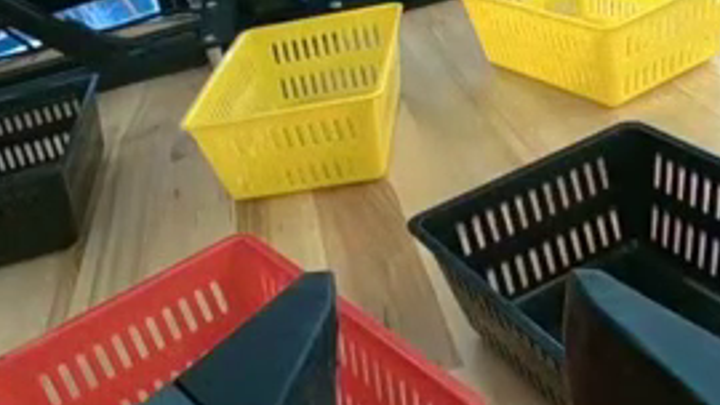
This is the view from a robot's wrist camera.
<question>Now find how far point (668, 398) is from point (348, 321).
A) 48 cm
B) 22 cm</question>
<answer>B</answer>
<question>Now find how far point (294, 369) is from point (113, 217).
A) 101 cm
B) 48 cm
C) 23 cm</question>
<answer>B</answer>
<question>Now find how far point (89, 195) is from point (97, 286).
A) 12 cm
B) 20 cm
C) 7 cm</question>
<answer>A</answer>
